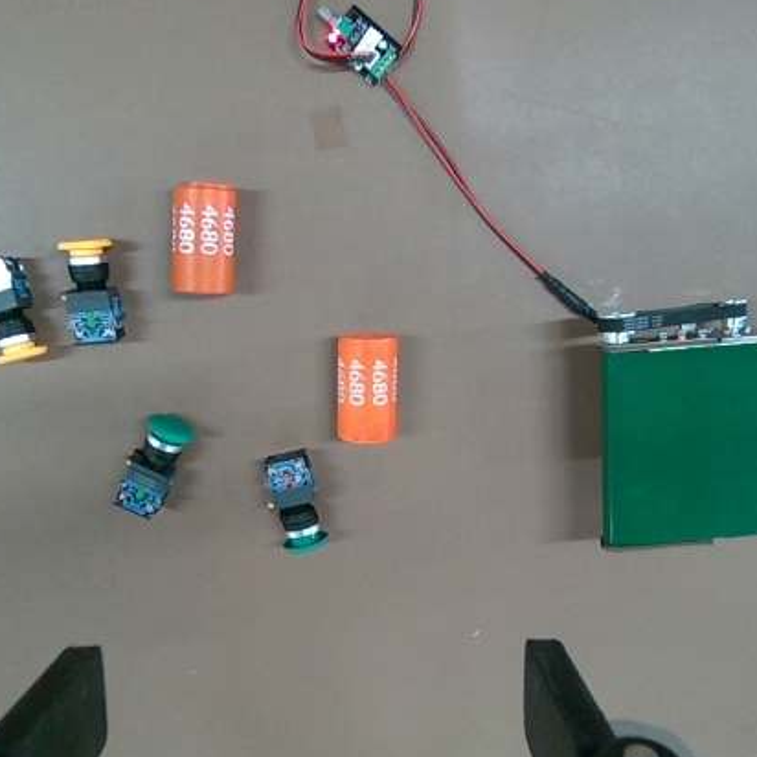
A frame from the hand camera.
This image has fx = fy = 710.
Operator: In the gripper frame, where vertically is the orange cylinder at pixel column 368, row 355 compared with the gripper's line of pointing? Roughly is fine.
Robot: Up by 6 cm.
Operator: Forward gap along the gripper's pointing direction between gripper tips and the orange cylinder at pixel column 368, row 355? Roughly is fine.
Robot: Approximately 37 cm.
Operator: Please say if the orange cylinder at pixel column 368, row 355 is on the left or right of the tool.
Robot: Right.
